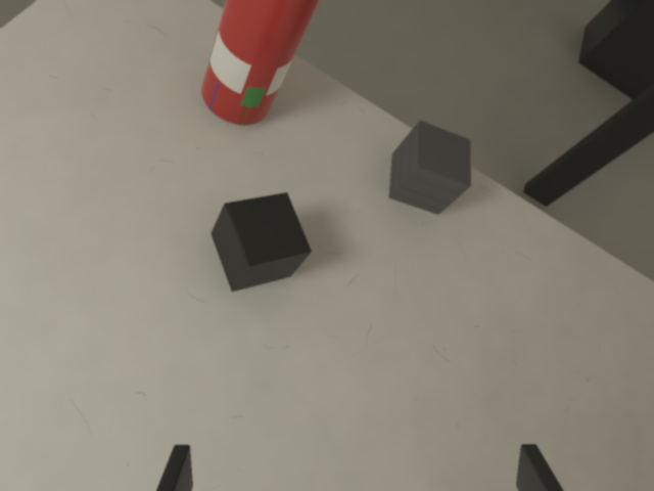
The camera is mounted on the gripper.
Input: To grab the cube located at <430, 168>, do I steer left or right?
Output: From what I can see, right.
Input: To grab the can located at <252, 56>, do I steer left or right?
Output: From what I can see, left.
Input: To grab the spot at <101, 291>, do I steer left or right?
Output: From what I can see, left.
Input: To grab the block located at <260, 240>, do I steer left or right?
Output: From what I can see, left.
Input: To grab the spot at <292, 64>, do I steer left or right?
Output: From what I can see, left.
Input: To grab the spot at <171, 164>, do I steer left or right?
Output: From what I can see, left.
